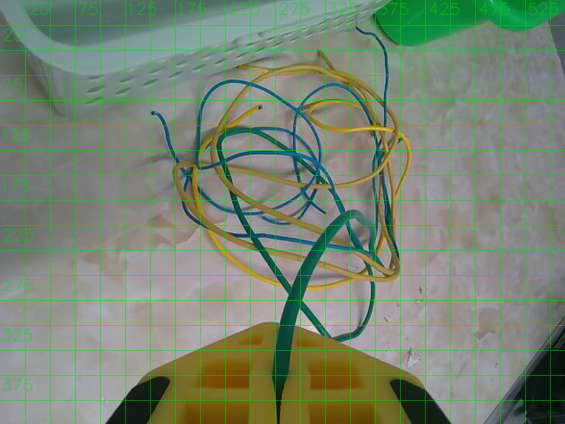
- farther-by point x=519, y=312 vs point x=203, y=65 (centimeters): 16.8
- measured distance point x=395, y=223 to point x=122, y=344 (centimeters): 21.3
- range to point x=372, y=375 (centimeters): 6.6
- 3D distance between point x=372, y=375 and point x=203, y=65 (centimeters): 18.5
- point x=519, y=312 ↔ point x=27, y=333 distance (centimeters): 43.0
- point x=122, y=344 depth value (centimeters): 18.0
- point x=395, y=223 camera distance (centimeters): 28.2
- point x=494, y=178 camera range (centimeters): 37.2
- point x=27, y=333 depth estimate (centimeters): 16.1
